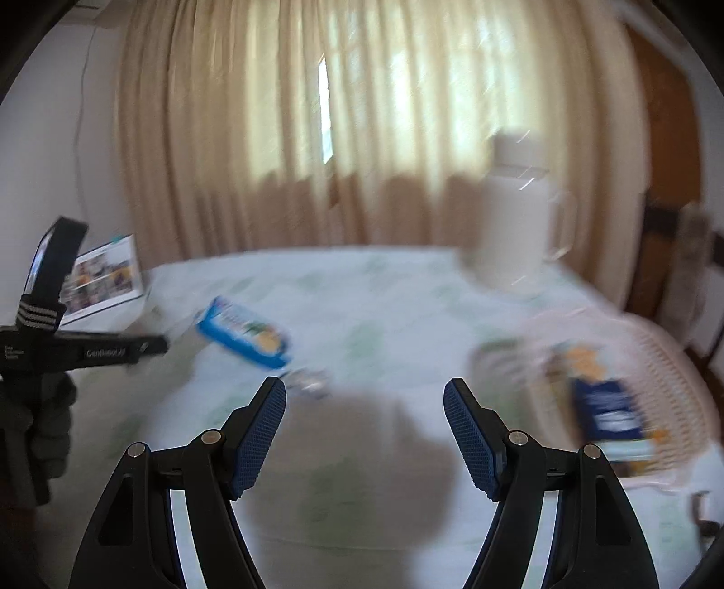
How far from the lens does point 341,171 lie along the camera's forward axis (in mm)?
863

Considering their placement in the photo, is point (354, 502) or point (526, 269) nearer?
point (354, 502)

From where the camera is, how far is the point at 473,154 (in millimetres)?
805

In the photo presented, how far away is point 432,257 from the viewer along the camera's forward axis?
0.515 m

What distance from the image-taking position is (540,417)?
0.146m

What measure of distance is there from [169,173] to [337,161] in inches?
27.63

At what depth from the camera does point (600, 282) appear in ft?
2.806

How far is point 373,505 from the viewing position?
5.62 inches

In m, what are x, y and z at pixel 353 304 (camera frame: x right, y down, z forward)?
(-0.013, -0.003, 0.384)

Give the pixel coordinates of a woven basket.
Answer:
(670, 375)

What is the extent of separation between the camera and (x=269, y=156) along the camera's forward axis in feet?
2.830

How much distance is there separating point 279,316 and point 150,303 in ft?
1.058

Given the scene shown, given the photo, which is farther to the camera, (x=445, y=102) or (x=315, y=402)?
(x=445, y=102)

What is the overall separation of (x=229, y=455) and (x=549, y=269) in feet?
1.941

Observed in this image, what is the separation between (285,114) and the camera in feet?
2.404

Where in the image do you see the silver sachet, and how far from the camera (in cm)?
(310, 381), 25.3 cm

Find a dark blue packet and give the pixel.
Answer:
(609, 407)

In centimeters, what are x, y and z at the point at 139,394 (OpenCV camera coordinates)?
(-25.0, 9.8, 22.5)

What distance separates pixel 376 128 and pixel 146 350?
2.788 feet

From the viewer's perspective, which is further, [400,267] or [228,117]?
[228,117]
